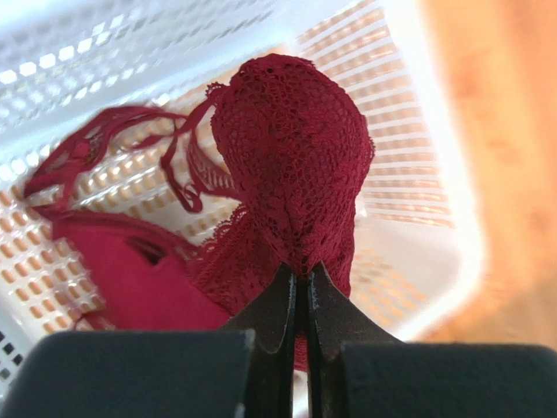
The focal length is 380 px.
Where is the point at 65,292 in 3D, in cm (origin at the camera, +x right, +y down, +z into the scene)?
(-15.4, 6.1, 28.4)

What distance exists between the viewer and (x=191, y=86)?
10.94 inches

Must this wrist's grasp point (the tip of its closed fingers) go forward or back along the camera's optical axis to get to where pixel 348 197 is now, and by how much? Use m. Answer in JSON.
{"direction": "back", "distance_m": 0.021}

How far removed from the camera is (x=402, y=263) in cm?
28.9

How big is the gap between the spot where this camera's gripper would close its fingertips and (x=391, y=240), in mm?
179

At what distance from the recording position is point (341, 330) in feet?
0.248

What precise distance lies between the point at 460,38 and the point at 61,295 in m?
0.398

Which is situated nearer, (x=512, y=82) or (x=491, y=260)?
(x=512, y=82)

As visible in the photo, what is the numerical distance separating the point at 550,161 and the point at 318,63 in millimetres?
295

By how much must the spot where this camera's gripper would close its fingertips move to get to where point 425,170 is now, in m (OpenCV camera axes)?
(0.091, -0.046, 0.102)

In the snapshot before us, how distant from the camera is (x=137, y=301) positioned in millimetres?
280

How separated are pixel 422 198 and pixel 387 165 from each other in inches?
1.40

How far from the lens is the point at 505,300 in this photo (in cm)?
40.7

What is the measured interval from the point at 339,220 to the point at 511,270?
37.1cm

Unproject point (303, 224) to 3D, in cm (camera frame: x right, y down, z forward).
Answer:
(0.8, 0.5, 11.8)

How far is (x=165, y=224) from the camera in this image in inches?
11.51

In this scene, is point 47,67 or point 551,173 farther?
point 551,173

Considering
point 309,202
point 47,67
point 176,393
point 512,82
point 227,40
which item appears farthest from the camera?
point 512,82

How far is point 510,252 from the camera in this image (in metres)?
0.397

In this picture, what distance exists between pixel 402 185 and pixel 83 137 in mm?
227

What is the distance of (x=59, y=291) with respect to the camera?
28.3 centimetres

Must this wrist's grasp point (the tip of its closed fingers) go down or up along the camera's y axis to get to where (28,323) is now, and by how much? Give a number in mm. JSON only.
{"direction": "down", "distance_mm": 62}

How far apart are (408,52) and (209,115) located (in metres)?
0.145

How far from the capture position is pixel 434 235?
0.270 metres

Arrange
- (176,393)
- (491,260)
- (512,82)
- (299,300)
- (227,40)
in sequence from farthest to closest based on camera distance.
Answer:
(491,260), (512,82), (227,40), (299,300), (176,393)

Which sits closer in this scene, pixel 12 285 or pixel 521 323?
pixel 12 285

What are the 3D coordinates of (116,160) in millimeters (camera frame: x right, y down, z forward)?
(-115, -34, 276)
